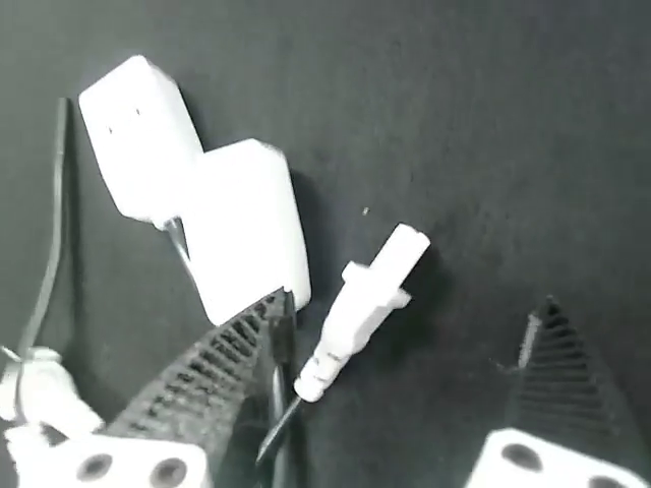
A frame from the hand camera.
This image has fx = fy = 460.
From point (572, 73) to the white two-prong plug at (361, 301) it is 0.084 meters.
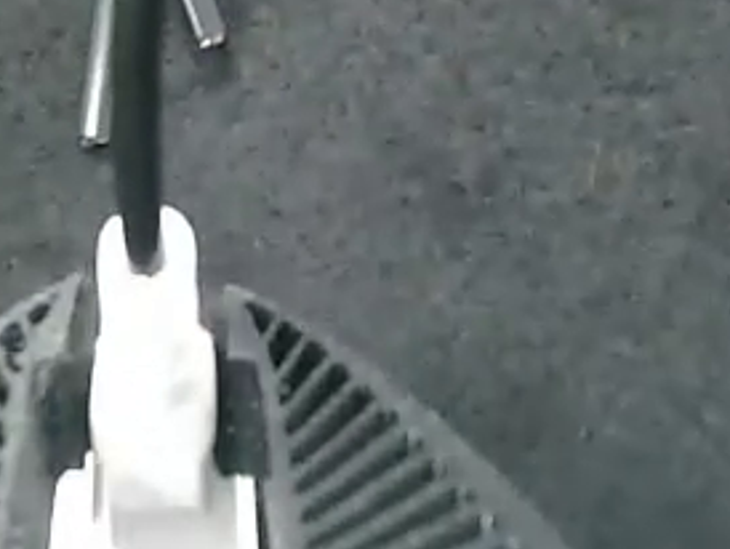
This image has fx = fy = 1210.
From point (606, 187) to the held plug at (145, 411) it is 0.073 meters.
